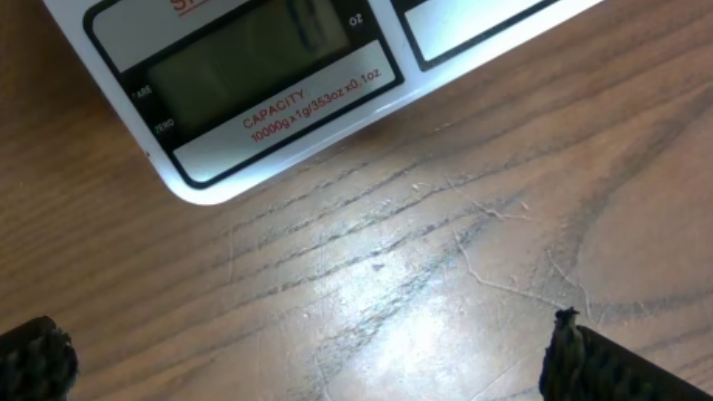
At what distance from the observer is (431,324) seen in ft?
0.597

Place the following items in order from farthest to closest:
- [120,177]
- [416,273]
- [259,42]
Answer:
[416,273] → [120,177] → [259,42]

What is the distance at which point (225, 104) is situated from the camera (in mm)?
135

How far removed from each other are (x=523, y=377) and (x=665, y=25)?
0.420ft

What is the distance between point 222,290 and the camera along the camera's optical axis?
0.554 feet

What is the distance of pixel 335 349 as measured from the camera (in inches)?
7.09

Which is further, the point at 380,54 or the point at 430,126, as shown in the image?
the point at 430,126

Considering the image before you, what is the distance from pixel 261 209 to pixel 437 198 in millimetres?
58

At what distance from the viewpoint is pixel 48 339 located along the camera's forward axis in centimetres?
8.9

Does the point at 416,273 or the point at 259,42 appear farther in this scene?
the point at 416,273

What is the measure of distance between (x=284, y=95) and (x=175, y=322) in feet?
0.293

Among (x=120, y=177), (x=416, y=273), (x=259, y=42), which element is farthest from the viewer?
(x=416, y=273)

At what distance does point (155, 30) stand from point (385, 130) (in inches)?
2.92

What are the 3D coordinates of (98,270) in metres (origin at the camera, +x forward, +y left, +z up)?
(0.162, 0.086, -0.023)

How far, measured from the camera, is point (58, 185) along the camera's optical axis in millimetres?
152

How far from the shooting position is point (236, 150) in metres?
0.140

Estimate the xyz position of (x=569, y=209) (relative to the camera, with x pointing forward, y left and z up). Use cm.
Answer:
(17.6, -7.1, -0.3)

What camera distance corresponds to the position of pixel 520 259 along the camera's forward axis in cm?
17.9

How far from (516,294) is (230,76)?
0.122 m

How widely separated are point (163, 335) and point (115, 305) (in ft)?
0.063

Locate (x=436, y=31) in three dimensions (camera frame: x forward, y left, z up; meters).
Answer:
(0.138, -0.022, 0.046)

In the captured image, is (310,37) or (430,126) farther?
(430,126)

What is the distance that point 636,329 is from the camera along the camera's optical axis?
0.192 metres
